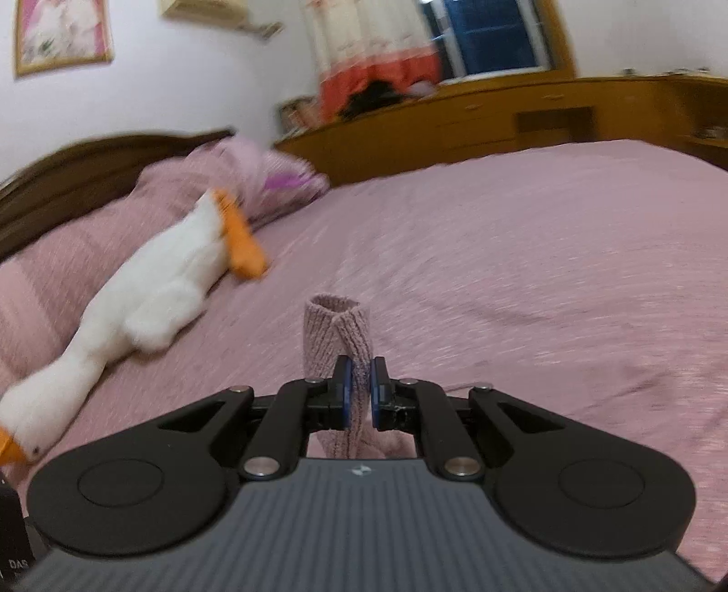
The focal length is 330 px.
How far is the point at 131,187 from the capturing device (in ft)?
4.096

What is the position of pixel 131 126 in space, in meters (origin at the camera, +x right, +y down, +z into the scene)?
(-1.159, -0.792, 1.267)

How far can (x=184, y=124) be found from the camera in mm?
1615

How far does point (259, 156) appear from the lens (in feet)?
4.195

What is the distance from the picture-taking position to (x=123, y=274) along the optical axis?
0.628 m

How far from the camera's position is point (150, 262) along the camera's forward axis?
0.658 metres

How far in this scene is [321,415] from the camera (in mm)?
90

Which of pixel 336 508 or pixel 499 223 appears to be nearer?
pixel 336 508

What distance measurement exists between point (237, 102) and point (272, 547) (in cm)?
258.8

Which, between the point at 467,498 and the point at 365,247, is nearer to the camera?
the point at 467,498

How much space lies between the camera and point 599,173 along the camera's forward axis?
74.7cm

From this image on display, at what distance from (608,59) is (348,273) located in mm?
2864

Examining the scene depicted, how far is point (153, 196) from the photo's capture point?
0.913 meters

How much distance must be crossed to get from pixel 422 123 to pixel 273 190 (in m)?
1.279

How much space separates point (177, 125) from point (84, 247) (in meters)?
1.270

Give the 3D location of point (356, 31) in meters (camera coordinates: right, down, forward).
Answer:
(-0.051, -1.885, 2.010)

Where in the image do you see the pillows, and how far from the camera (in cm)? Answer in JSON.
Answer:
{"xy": [272, 178], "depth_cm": 130.4}

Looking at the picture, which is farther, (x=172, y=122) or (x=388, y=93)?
(x=388, y=93)
